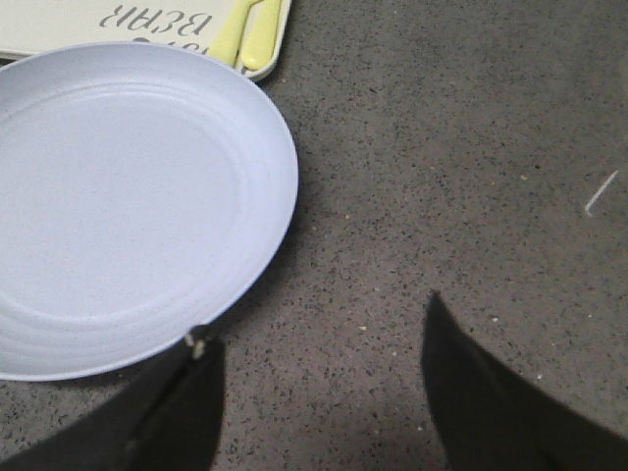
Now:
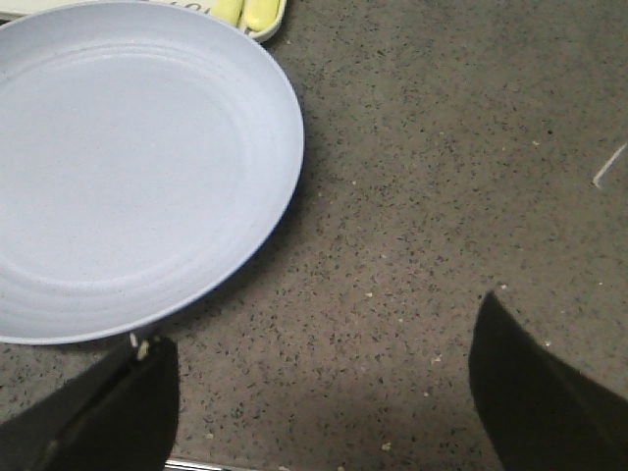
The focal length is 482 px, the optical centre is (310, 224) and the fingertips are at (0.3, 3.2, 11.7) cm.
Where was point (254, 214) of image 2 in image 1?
[249, 249]
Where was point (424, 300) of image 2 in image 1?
[417, 333]
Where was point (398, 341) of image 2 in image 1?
[392, 375]
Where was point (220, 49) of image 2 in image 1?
[217, 88]
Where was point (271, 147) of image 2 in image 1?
[266, 183]
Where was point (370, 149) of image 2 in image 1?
[363, 184]
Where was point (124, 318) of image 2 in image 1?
[120, 354]
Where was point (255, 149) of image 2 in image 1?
[251, 185]
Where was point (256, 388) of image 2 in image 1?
[250, 423]
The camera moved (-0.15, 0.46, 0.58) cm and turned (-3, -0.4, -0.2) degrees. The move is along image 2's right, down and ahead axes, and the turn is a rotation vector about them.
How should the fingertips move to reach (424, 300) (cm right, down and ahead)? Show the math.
Same point in image 1: (417, 333)
Lens distortion: small
With the camera's turn undone = (417, 333) rotated by (3, 0.4, 0.2) degrees = (419, 307)
Shift in y = 307 - 300 = 7 px, too small to triangulate
Estimated depth: about 25.2 cm
Right of the camera = (x - centre x) * depth / focal length = (424 - 310) * 25.2 / 482 = 6.0 cm
Down from the camera = (y - centre y) * depth / focal length = (300 - 224) * 25.2 / 482 = 4.0 cm
From the fingertips = (right, down, depth) - fingertips = (6.0, 4.0, 25.2) - (0.3, 3.2, 11.7) = (5.7, 0.8, 13.5) cm
Between the fingers? no
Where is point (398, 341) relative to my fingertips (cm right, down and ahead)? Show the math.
Same point in image 1: (392, 375)
Lens distortion: small
With the camera's turn undone = (392, 375) rotated by (3, 0.4, 0.2) degrees = (394, 348)
Shift in y = 348 - 341 = 7 px, too small to triangulate
Estimated depth: about 24.1 cm
Right of the camera = (x - centre x) * depth / focal length = (398 - 310) * 24.1 / 482 = 4.4 cm
Down from the camera = (y - centre y) * depth / focal length = (341 - 224) * 24.1 / 482 = 5.9 cm
From the fingertips = (right, down, depth) - fingertips = (4.4, 5.9, 24.1) - (0.3, 3.2, 11.7) = (4.1, 2.7, 12.4) cm
Between the fingers? no
